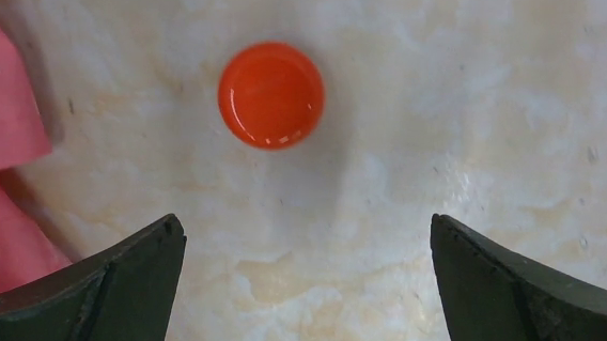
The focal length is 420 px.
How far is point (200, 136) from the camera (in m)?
0.209
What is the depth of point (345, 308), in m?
0.227
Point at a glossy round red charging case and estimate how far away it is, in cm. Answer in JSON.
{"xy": [270, 95], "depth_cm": 18.6}
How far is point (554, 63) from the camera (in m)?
0.204
